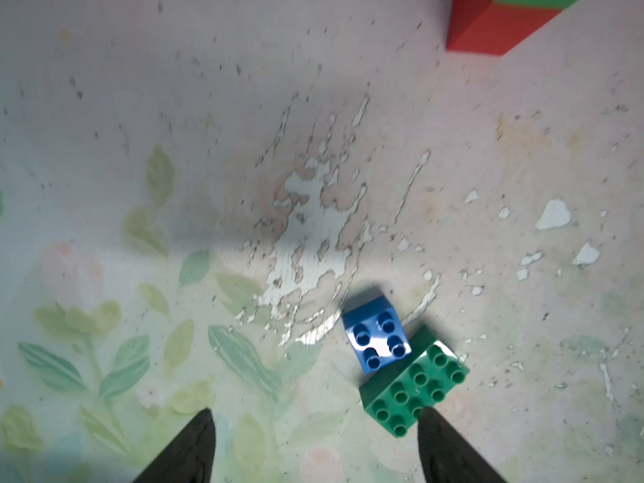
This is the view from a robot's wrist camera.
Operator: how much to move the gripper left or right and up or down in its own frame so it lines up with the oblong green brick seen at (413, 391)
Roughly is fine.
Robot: 6cm to the right, then 6cm down
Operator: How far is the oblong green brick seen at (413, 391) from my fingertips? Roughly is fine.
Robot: Roughly 10cm
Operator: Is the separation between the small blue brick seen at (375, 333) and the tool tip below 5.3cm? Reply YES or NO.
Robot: NO
